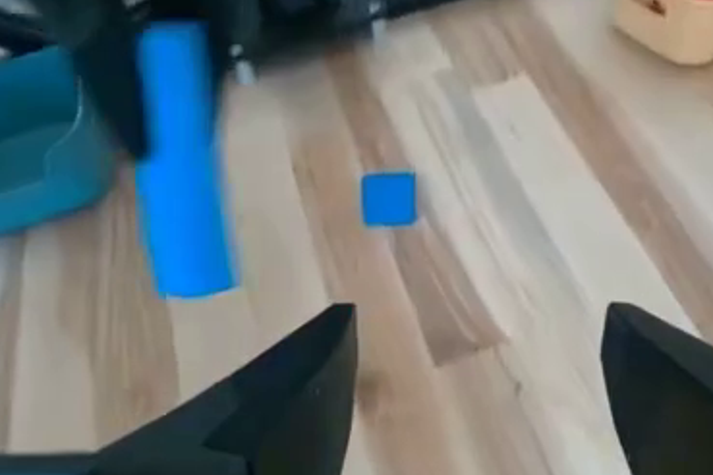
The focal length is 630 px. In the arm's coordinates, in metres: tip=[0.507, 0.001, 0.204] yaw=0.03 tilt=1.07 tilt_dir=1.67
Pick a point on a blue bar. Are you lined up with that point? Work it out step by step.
Blue bar: at (182, 165)
Spot straight below the gripper: below the image
Gap right in the image ≈ -0.082 m
Gap up in the image ≈ 0.072 m
Image right, in the arm's axes = (cos(yaw), sin(yaw)) = (cos(0.03), sin(0.03)) = (1.000, 0.030)
Image up, in the arm's axes = (-sin(yaw), cos(yaw)) = (-0.030, 1.000)
Move = gap right × image right + gap up × image up = -0.082 × (1.000, 0.030) + 0.072 × (-0.030, 1.000) = (-0.084, 0.070) m
Goal = tip + move = (0.507, 0.001) + (-0.084, 0.070) = (0.423, 0.071) m
Length of the move = √((-0.084)² + 0.070²) = 0.109 m
Lined up (within 0.02 m)? 0.109 ≥ 0.02, so no
